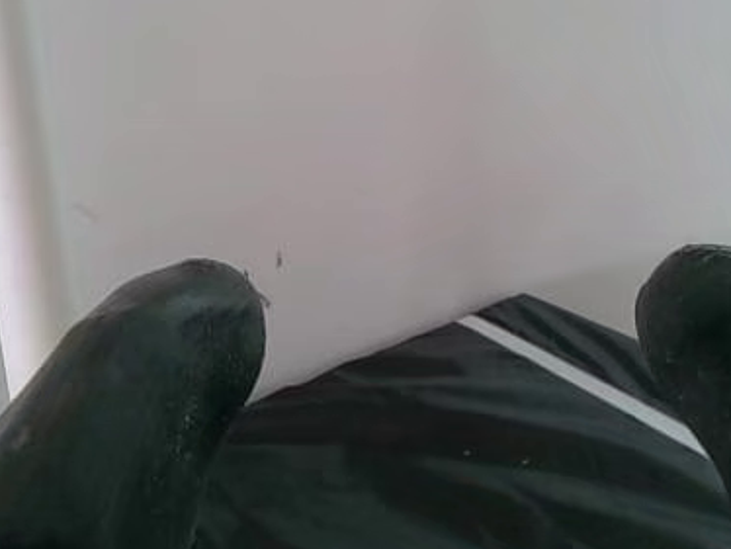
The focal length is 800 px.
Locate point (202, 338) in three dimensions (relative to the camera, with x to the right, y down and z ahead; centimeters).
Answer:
(-1.7, 0.7, 8.2)

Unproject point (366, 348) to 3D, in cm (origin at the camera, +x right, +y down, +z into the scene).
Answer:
(0.1, 7.2, 77.4)

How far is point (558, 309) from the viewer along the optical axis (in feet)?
2.843

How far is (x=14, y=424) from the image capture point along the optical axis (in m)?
0.065

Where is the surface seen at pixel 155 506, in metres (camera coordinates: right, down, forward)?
(-0.019, 0.021, 0.071)

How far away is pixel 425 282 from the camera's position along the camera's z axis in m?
0.786

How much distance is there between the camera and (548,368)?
76.4 cm

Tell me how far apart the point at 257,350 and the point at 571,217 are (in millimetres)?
807

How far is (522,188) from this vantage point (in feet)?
2.671

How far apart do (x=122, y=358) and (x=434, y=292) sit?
73.1 centimetres

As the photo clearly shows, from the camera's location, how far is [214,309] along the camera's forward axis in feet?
0.285

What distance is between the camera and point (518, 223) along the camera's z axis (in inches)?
32.62

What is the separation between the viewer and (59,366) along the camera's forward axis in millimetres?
71

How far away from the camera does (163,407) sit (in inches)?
2.83
